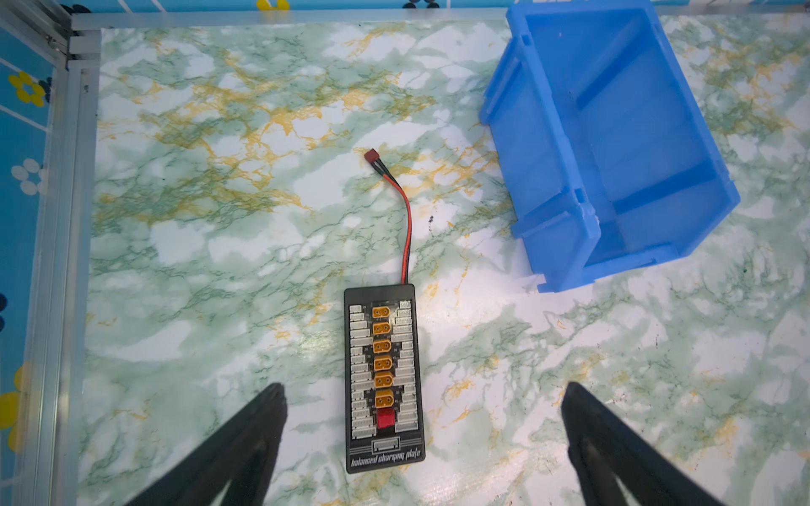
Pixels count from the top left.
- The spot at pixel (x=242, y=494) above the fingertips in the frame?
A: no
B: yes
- A: no
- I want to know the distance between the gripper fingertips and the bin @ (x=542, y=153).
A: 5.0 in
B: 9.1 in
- B: 9.1 in
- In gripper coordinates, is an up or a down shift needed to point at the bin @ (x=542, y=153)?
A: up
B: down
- A: up
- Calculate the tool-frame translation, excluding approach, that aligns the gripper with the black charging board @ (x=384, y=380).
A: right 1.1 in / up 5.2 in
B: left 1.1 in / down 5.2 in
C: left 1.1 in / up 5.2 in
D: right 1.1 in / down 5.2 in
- B: left 1.1 in / down 5.2 in
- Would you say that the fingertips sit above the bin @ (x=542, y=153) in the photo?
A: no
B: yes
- A: no
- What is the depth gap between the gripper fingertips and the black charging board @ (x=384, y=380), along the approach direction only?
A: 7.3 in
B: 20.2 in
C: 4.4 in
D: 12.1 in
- C: 4.4 in
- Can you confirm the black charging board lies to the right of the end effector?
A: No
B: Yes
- A: No
